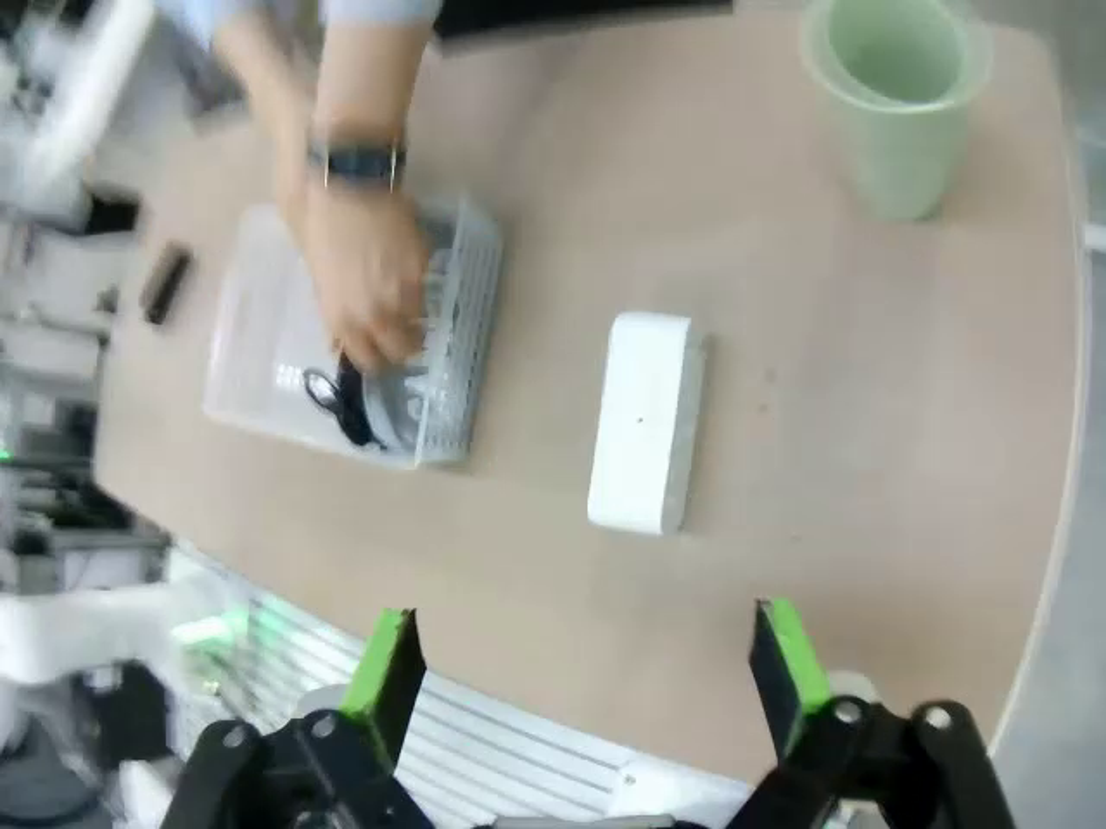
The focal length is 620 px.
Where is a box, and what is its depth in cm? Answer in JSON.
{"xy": [647, 422], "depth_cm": 36.5}
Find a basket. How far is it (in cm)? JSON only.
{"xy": [260, 337], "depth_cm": 59.6}
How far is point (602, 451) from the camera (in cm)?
37.6
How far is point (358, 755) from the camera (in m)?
0.099
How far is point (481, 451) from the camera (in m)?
0.496
